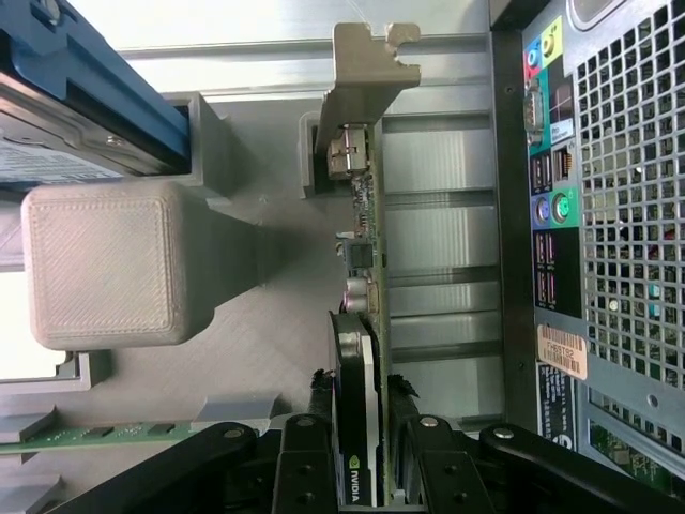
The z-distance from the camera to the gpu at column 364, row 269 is 14.6 centimeters.
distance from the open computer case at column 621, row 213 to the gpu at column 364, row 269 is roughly 9.0 centimeters
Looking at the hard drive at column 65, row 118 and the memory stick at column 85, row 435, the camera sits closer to the hard drive.
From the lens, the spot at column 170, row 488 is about 7.7 centimeters away.
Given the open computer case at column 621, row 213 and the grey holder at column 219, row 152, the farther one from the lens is the grey holder.
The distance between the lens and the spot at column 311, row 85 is 21.4 centimeters.
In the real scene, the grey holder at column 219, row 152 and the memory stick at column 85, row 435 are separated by 14.6 centimeters, point to point.
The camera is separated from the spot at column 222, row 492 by 9.0 centimeters.
